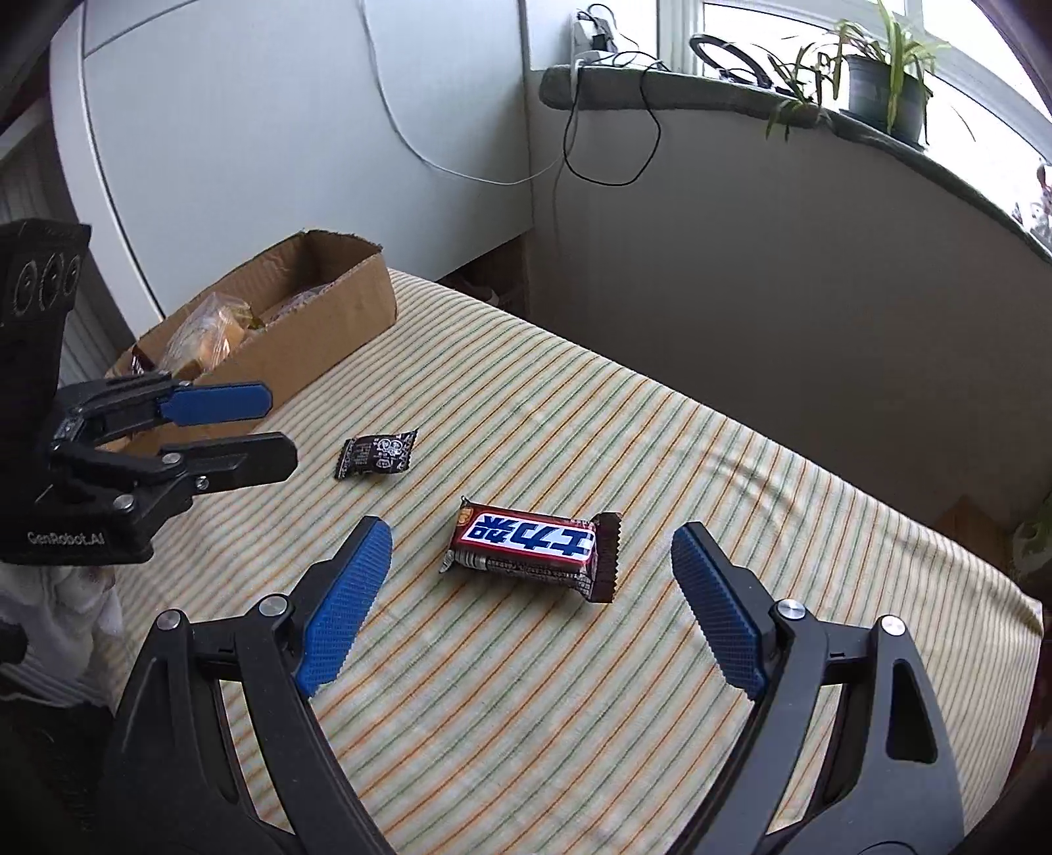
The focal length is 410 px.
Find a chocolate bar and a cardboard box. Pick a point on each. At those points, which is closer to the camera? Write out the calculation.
Chocolate bar: at (524, 544), depth ~ 16.0 cm
Cardboard box: at (304, 342), depth ~ 24.0 cm
Comparison: 16.0 < 24.0
Closer: chocolate bar
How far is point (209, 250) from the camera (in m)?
0.31
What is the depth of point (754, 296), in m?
0.50
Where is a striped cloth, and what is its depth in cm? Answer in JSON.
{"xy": [491, 713], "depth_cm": 12.9}
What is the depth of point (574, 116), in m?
0.50
